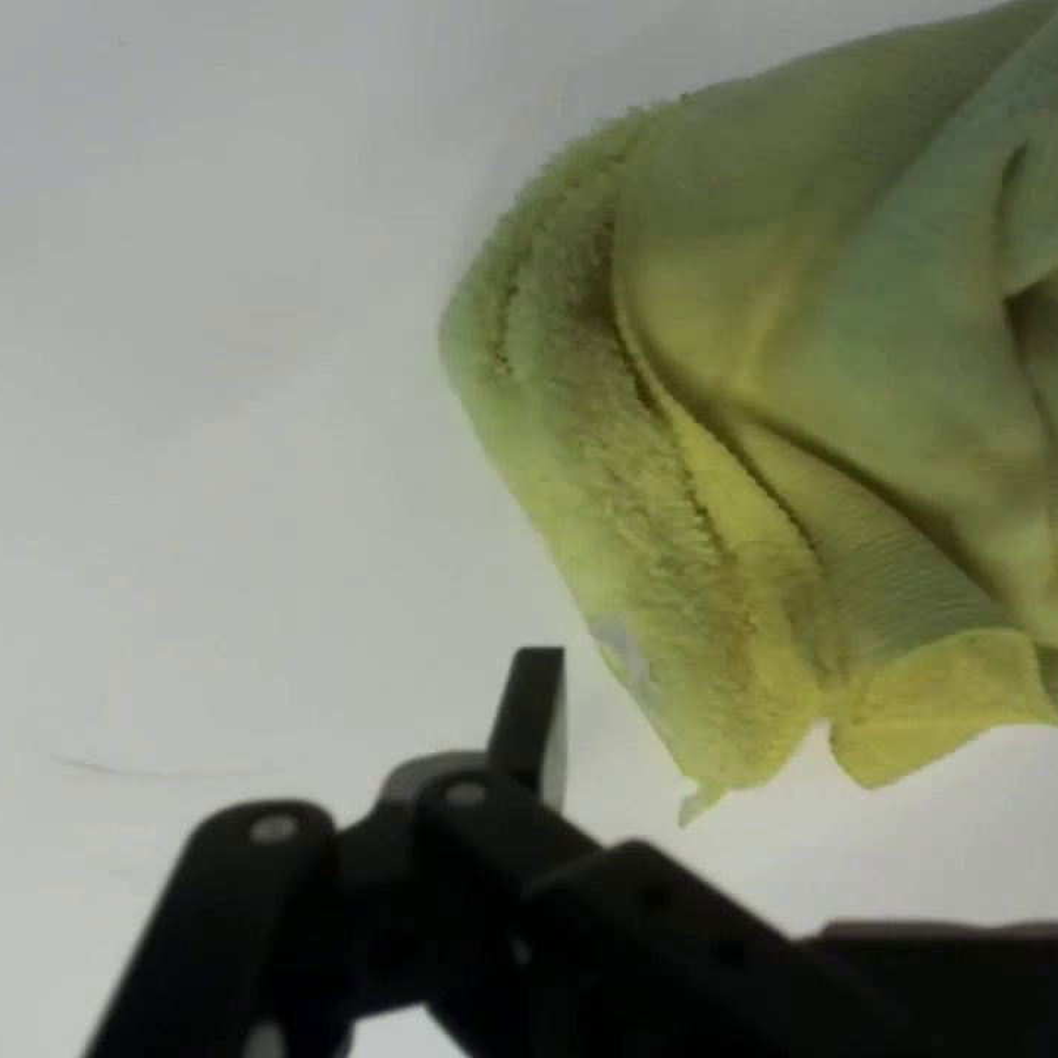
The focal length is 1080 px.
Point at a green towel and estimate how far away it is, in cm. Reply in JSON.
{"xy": [848, 321], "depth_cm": 19.1}
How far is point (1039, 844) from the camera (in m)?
0.268
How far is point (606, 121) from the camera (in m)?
0.227
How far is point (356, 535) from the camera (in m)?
0.265
